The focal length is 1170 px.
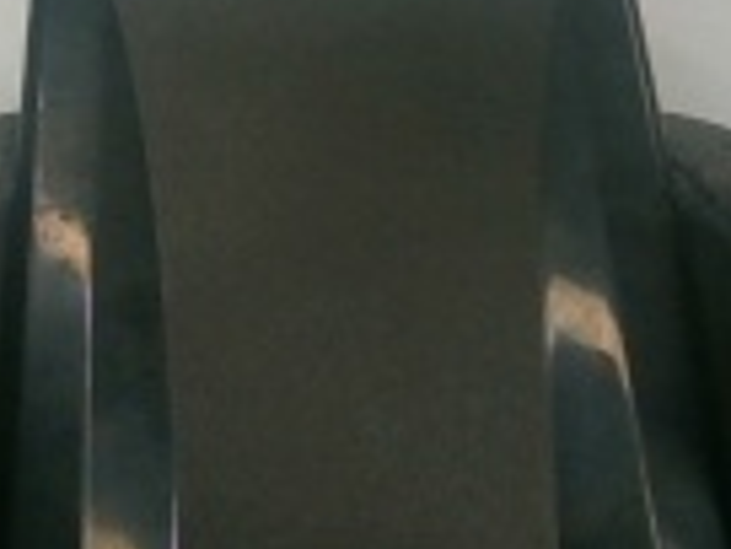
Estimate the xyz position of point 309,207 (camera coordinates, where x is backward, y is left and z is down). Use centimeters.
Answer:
(-9.2, 0.5, -0.5)

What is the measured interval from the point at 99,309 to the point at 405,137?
0.093ft

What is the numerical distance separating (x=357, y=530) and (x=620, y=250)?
1.20 inches

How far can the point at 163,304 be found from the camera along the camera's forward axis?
0.289ft

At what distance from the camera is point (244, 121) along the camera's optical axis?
0.095 metres

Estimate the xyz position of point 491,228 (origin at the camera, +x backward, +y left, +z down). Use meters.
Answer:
(-0.093, -0.010, -0.004)

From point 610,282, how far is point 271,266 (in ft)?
0.086

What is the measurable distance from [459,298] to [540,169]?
0.013 meters

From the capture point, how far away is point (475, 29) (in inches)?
3.96

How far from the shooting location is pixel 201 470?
83 mm

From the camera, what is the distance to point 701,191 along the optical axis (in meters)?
0.096

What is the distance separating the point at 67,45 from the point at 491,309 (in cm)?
4.1

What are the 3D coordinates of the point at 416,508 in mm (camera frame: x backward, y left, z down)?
(-84, -3, 16)

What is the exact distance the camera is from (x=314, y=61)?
98 millimetres

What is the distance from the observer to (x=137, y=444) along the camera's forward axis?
0.084 meters

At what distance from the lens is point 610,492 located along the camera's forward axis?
0.086 m

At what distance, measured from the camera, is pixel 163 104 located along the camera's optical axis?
95 mm
